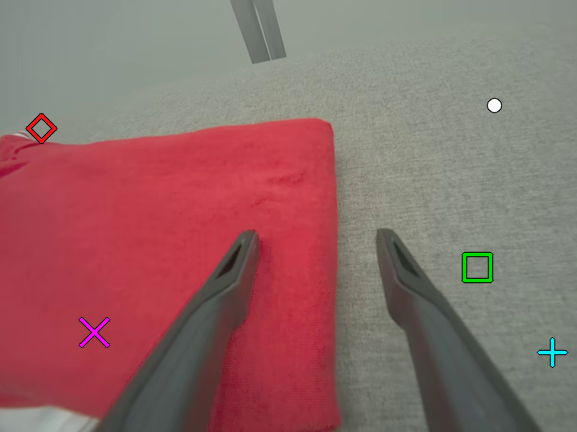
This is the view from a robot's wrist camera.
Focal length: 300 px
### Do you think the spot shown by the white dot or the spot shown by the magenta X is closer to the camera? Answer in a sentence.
The spot shown by the magenta X sits closer.

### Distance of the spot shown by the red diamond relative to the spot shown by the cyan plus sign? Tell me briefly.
roughly 47.5 centimetres

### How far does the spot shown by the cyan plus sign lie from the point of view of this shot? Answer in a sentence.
It's 8.6 centimetres away.

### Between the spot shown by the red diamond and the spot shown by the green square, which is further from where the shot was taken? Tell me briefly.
The spot shown by the red diamond, by depth.

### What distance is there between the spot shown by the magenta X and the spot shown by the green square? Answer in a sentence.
They're about 14.2 centimetres apart.

